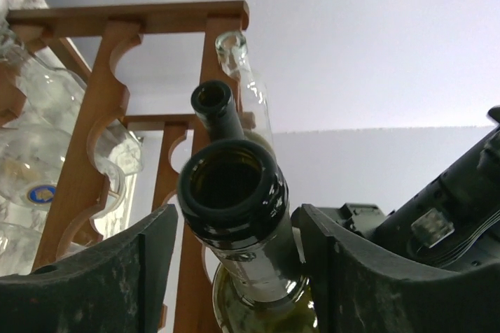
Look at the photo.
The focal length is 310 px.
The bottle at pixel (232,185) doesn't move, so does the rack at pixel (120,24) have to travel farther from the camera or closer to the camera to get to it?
Closer

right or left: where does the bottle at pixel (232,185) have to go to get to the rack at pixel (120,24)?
Left

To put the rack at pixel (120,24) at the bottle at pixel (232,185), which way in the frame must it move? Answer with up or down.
Down

